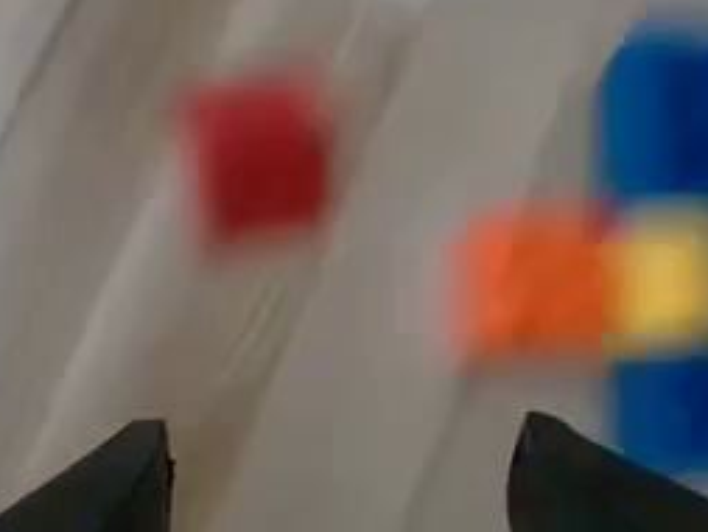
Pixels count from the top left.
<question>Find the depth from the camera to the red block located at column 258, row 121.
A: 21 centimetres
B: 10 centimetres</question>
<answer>A: 21 centimetres</answer>
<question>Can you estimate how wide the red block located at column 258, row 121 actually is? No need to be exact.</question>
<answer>3 centimetres</answer>
